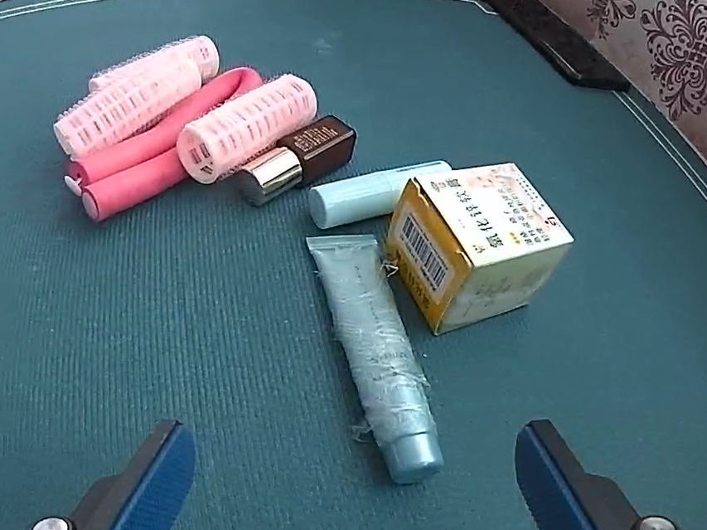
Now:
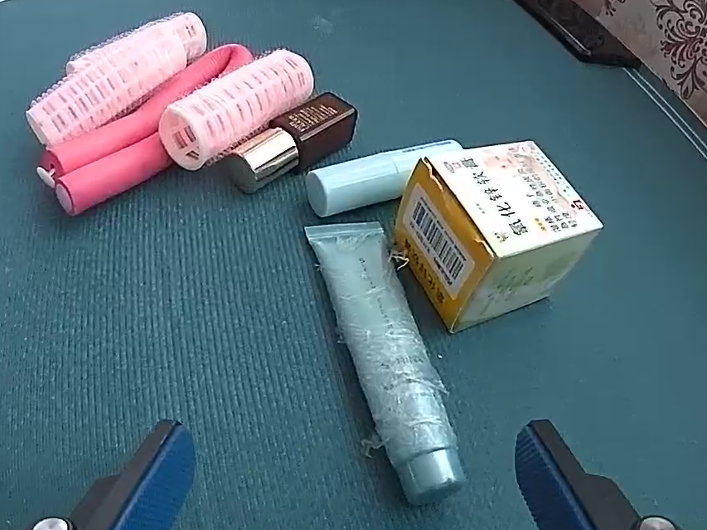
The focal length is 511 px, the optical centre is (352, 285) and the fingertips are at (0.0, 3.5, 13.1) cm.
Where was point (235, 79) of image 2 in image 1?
[246, 102]
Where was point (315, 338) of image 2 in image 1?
[313, 335]
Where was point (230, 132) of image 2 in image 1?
[240, 149]
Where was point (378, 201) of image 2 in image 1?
[373, 215]
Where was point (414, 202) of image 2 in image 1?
[403, 217]
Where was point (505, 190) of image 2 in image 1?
[484, 207]
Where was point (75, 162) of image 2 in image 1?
[99, 172]
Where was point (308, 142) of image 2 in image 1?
[311, 160]
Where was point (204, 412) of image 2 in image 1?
[213, 398]
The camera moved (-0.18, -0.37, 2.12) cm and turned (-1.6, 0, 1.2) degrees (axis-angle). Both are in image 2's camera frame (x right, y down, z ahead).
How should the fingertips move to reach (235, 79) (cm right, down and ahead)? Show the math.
Match in image 1: (246, 102)
Lens distortion: too large to triangulate
Depth ≈ 19.2 cm
Right of the camera ≈ -4.8 cm
Down from the camera ≈ -8.4 cm
From the fingertips = (right, down, depth) - fingertips = (-4.8, -8.4, 19.2) - (0.0, 3.5, 13.1) = (-4.8, -11.9, 6.1) cm
Between the fingers? no
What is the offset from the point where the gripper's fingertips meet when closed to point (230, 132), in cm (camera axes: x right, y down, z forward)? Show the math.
Match in image 1: (240, 149)
Lens distortion: small
Corrected for the turn = (240, 149) rotated by (1.6, 0, -1.2) degrees = (236, 136)
Disparity in x = 236 - 230 = 6 px, too small to triangulate
Depth ≈ 18.6 cm
Right of the camera ≈ -4.7 cm
Down from the camera ≈ -5.9 cm
From the fingertips = (right, down, depth) - fingertips = (-4.7, -5.9, 18.6) - (0.0, 3.5, 13.1) = (-4.7, -9.4, 5.5) cm
Between the fingers? no
